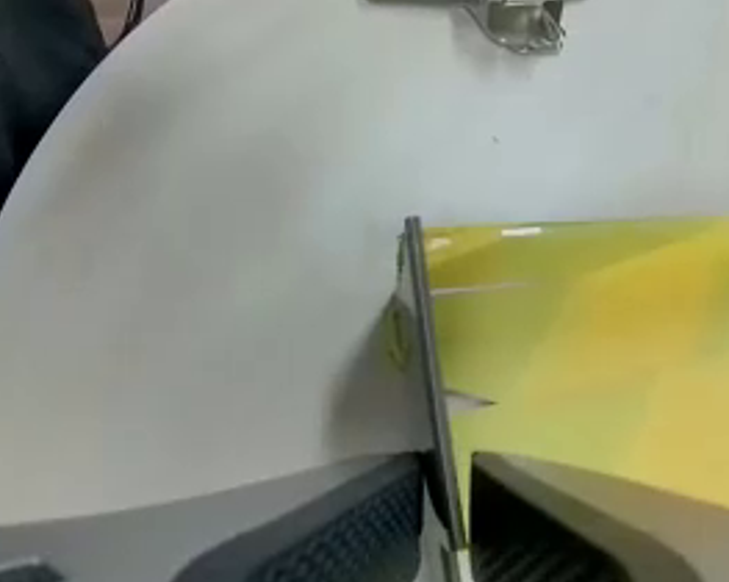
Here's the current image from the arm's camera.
Tell me how far it is between the point at (248, 245) and the point at (242, 29). Answer in cm.
=> roughly 13.9 centimeters
What's the depth to the point at (547, 508)? Answer in cm.
=> roughly 7.3 centimeters
I need to know if the point at (613, 203) is closer than 30 centimeters to the camera.
=> yep
Depth estimate for the point at (248, 245), please. Answer in cm.
=> roughly 16.7 centimeters
